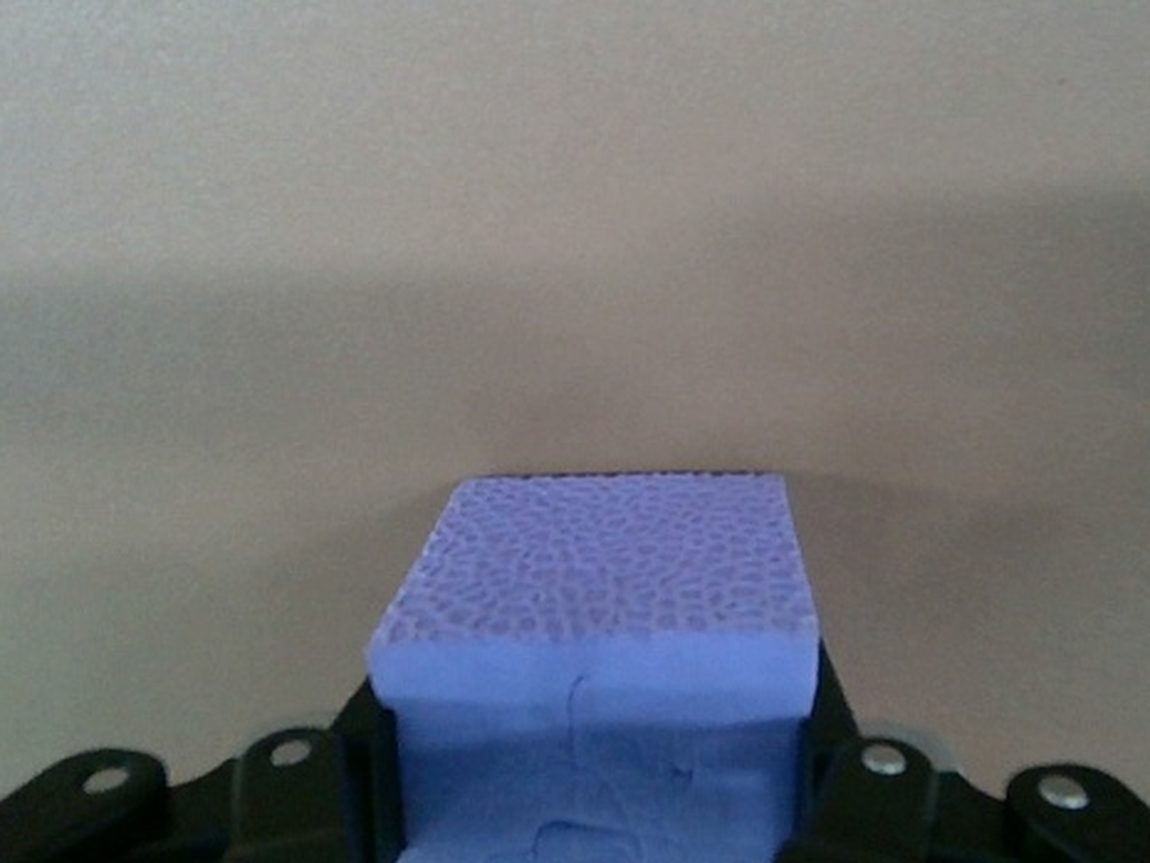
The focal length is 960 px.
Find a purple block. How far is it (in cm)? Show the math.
Position in the image: (597, 644)
Opposite edges: (382, 696), (812, 696)
Span in the image = 812 - 382 = 430 px
Actual span ~ 5.7 cm
Distance from the camera = focal length * actual span / span in the image = 960 * 5.7 / 430 = 12.7 cm
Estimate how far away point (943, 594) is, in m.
0.182
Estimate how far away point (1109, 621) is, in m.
0.184
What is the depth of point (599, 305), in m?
0.167
